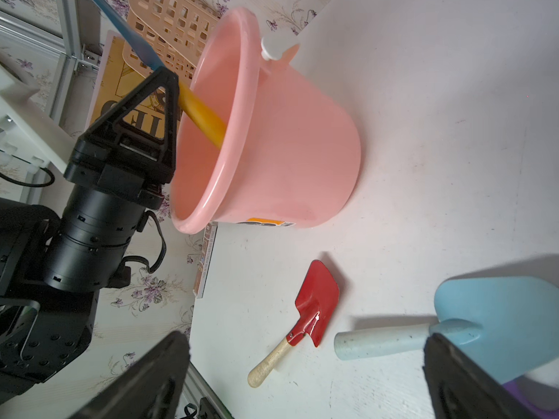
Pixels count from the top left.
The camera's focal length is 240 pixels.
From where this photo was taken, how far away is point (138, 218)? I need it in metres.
0.248 m.
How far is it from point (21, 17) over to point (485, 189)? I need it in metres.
0.967 m.
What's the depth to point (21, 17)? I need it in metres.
0.618 m.
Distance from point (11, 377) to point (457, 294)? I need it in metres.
0.391 m.
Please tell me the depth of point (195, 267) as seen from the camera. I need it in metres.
0.809 m.
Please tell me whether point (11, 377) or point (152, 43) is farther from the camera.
Point (152, 43).
